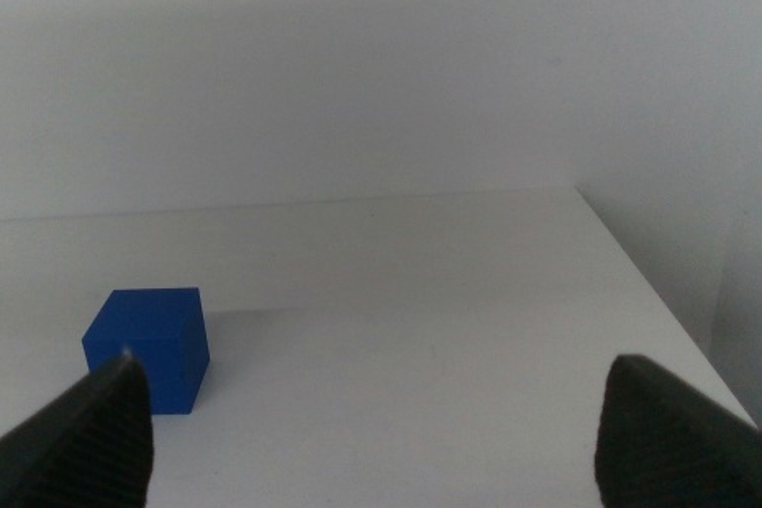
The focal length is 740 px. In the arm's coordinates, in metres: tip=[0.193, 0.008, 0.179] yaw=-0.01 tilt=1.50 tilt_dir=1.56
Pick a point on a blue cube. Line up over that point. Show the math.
Blue cube: pixel (148, 348)
Going straight down, the gripper lands: below the image
Gap right in the image ~ -0.110 m
Gap up in the image ~ 0.229 m
Image right, in the arm's axes = (cos(yaw), sin(yaw)) = (cos(-0.01), sin(-0.01)) = (1.000, -0.010)
Image up, in the arm's axes = (-sin(yaw), cos(yaw)) = (0.010, 1.000)
Move = gap right * image right + gap up * image up = -0.110 * (1.000, -0.010) + 0.229 * (0.010, 1.000) = (-0.108, 0.230) m
Goal = tip + move = (0.193, 0.008) + (-0.108, 0.230) = (0.085, 0.238) m
Distance to move = sqrt((-0.108)**2 + 0.230**2) = 0.254 m
Lined up before moving (within 0.02 m)? 0.254 >= 0.02, so no
